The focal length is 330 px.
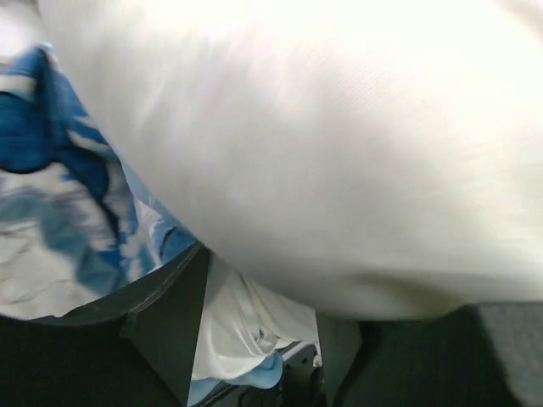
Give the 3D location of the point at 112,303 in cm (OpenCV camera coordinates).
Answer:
(-3.9, 2.3, 8.0)

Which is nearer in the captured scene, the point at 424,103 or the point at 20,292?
the point at 424,103

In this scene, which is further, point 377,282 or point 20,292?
point 20,292

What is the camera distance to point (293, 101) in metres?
0.066

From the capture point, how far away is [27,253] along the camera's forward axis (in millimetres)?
307

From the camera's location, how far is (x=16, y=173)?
1.053ft

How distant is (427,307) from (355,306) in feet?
0.048

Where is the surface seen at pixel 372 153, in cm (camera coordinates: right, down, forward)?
(1.7, -1.0, 5.9)

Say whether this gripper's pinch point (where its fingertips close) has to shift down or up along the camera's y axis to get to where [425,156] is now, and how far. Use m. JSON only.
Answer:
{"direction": "up", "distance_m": 0.027}

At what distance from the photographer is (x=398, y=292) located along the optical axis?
0.211 ft

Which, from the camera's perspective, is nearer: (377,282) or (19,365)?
(19,365)

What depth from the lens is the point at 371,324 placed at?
6.2 cm

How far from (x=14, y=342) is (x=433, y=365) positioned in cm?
5.4

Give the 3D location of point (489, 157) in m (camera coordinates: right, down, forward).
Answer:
(0.036, -0.008, 0.054)

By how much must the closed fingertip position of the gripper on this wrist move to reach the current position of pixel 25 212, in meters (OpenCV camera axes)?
(-0.233, -0.014, 0.167)

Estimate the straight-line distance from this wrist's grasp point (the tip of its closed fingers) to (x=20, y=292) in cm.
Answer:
27.0

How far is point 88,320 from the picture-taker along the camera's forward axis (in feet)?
0.214

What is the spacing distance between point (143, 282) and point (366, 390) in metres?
0.066

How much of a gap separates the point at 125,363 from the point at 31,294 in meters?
0.308

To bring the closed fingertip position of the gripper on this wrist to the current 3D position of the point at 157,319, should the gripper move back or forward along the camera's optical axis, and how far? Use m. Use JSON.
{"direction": "back", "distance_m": 0.066}

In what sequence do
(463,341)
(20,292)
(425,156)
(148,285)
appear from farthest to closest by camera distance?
1. (20,292)
2. (148,285)
3. (425,156)
4. (463,341)

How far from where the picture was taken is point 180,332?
4.01 inches

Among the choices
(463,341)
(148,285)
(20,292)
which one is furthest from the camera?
(20,292)

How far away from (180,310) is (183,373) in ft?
0.071

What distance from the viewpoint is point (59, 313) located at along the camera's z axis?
0.313 metres

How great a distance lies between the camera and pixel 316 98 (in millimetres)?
64

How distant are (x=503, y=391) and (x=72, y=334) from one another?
0.177 feet
